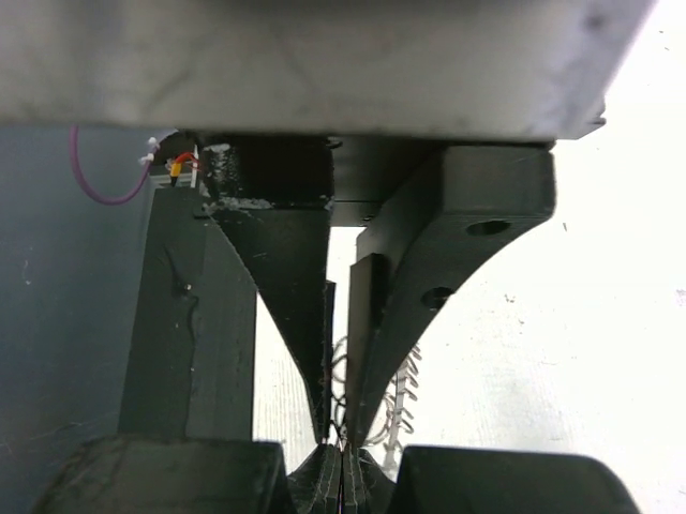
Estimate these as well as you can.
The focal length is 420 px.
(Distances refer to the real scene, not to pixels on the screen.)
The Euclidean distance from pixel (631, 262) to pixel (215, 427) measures 44.4 centimetres.
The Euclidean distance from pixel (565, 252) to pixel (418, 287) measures 39.7 centimetres.
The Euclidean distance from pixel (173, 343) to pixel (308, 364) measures 36.0 centimetres.
